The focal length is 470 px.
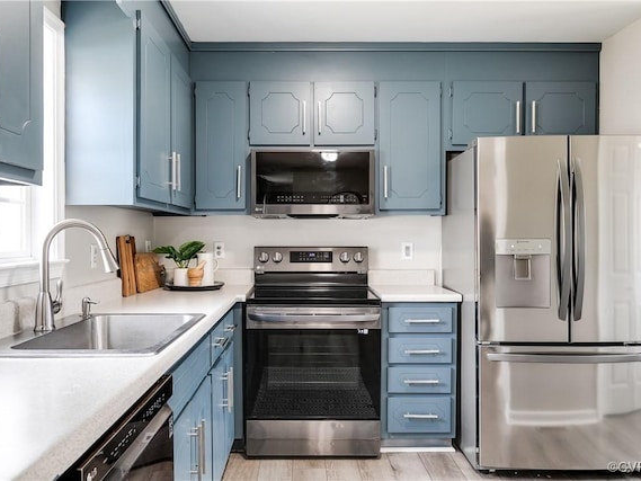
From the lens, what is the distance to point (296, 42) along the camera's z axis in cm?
280

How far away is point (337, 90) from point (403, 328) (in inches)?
57.0

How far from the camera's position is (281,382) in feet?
8.02

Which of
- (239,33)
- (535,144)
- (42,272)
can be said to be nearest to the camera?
(42,272)

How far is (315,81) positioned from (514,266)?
1553 millimetres

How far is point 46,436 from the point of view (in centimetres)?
73

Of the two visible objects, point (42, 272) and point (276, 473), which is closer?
point (42, 272)

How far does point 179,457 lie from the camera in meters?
1.40

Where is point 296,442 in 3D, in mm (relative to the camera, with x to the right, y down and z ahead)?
(-123, 1051, 2441)

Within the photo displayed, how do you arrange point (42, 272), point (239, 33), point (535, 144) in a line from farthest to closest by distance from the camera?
point (239, 33), point (535, 144), point (42, 272)

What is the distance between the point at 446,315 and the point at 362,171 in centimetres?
94

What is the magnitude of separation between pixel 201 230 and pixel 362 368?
1402 mm

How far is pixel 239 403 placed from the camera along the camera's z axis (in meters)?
2.47

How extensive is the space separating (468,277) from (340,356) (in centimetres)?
78

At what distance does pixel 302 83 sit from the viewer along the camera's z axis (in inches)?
111

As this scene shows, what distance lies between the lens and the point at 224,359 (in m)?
2.15

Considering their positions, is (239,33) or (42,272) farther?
(239,33)

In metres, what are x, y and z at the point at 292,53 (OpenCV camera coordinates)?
(-0.17, -1.13, 2.83)

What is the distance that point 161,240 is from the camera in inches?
122

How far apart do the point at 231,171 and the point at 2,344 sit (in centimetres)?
169

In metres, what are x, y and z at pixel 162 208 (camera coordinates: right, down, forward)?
(-0.78, -0.16, 2.30)

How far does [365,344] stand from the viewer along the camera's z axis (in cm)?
245
